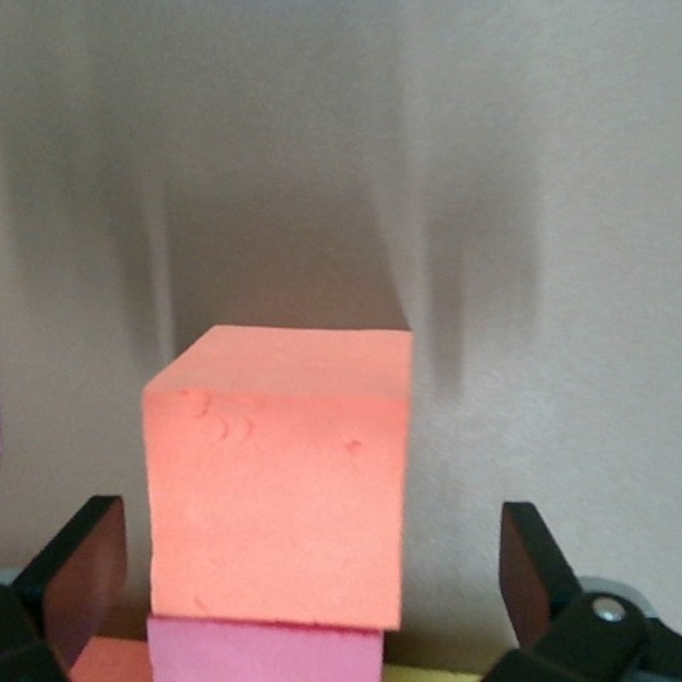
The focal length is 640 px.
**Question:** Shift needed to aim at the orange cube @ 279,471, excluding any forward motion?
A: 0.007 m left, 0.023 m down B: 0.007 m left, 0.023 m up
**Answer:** B

